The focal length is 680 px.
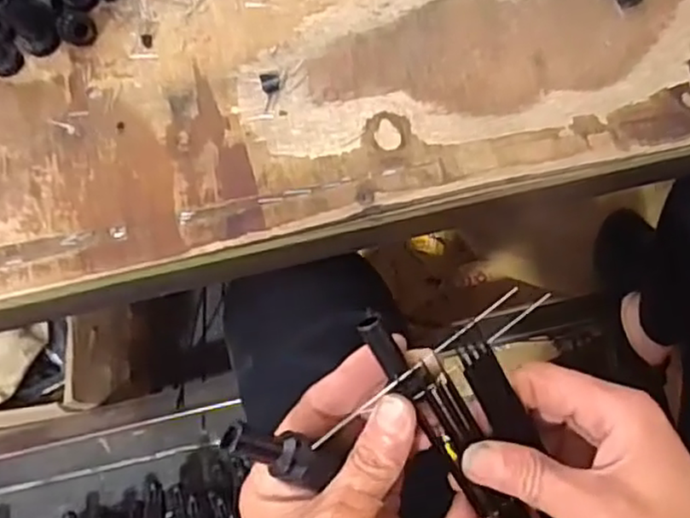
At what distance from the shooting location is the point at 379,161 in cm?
36.3

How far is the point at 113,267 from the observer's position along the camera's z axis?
1.232 ft

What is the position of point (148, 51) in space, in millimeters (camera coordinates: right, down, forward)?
(-101, -112, 406)

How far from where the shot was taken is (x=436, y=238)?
42.08 inches

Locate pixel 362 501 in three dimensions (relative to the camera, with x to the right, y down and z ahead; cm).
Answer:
(0.8, 9.1, 25.4)

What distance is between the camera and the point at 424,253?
1.076 metres

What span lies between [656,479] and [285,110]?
263 millimetres

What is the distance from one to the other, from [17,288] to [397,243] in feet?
2.441

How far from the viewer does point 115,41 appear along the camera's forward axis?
0.412 metres

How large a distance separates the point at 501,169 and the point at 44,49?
256 mm

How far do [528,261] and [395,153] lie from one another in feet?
2.012

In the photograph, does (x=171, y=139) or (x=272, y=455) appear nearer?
(x=272, y=455)

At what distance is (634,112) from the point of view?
34.2cm

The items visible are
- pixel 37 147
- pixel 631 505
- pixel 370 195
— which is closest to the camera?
pixel 631 505

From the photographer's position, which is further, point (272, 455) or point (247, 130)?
point (247, 130)

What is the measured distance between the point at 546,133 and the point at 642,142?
51 millimetres

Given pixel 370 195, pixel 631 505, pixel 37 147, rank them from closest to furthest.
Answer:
1. pixel 631 505
2. pixel 370 195
3. pixel 37 147

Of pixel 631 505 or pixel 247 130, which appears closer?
pixel 631 505

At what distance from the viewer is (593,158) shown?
0.341m

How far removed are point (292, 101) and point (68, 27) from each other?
0.123 m

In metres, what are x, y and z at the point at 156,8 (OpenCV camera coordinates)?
(-0.098, -0.138, 0.413)

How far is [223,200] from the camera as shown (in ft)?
1.228

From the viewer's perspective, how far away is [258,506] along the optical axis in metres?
0.279
